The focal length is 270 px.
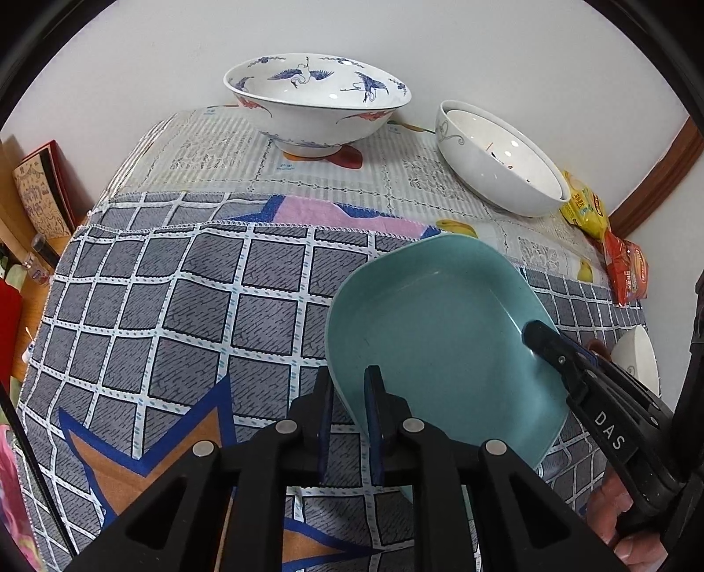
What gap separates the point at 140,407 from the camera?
105 mm

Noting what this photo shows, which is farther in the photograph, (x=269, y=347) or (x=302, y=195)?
(x=302, y=195)

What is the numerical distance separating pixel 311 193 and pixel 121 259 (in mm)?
168

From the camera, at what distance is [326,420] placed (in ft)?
0.272

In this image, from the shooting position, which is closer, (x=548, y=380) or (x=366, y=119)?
(x=548, y=380)

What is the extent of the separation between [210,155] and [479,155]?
267 mm

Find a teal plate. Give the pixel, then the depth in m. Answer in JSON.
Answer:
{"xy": [445, 335], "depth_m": 0.157}

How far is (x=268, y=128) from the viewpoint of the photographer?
0.609ft

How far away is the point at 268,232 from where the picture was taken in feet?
0.583

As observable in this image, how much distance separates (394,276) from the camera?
0.159 meters

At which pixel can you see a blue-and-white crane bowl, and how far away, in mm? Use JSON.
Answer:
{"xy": [317, 106], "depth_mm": 152}

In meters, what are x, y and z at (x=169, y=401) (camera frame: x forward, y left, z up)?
(0.114, 0.095, -0.051)

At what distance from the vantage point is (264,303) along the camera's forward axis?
0.531 ft

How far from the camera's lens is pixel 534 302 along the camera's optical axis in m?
0.150

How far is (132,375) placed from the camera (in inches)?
4.45

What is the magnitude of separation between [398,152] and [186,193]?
0.775 feet

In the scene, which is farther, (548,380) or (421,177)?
(421,177)

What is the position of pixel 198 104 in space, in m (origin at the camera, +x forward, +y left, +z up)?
(0.256, 0.210, 0.284)

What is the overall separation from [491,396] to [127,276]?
25.7 centimetres
